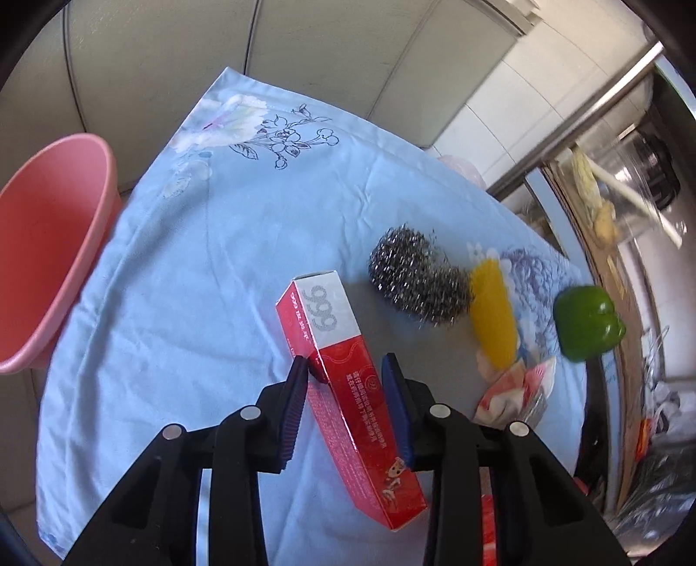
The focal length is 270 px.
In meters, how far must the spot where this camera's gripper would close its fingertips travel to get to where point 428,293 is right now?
0.06

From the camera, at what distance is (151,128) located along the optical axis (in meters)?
0.41

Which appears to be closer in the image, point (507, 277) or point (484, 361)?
point (484, 361)

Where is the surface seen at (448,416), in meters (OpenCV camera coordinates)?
(0.032, 0.037, 0.073)

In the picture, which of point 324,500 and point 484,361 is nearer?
point 324,500

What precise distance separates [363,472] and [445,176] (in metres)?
0.25

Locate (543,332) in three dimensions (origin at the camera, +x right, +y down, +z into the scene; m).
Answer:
(0.216, 0.040, 0.234)

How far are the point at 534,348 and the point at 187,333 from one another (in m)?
0.30

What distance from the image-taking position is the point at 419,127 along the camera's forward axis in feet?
2.74

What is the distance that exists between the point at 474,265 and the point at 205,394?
228 millimetres

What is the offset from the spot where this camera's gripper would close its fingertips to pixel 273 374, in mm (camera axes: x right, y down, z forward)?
(-40, 9, 10)

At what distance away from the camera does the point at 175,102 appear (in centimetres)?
39.0

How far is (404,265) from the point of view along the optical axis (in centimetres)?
14.8

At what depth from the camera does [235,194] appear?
162 millimetres

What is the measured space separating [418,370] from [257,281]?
11.8cm

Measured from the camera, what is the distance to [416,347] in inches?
6.95

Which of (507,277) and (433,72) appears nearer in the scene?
(507,277)

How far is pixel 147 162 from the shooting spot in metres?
0.50

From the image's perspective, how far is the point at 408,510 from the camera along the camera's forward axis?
0.10 m

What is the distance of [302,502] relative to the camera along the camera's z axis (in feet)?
0.40

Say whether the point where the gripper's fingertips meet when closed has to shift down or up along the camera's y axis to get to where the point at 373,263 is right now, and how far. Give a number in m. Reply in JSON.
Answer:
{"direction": "up", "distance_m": 0.054}

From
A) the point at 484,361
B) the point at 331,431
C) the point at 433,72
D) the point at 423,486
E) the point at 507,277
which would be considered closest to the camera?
the point at 331,431

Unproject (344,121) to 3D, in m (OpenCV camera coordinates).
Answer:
(-0.001, -0.158, 0.207)

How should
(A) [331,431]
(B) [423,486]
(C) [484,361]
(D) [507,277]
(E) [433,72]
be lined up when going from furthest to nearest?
(E) [433,72] > (D) [507,277] > (C) [484,361] > (B) [423,486] > (A) [331,431]

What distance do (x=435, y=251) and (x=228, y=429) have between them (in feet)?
0.45

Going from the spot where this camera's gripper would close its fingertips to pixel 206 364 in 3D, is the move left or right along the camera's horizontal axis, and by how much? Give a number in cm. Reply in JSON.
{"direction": "left", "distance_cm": 7.6}

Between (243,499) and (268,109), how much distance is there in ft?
0.83
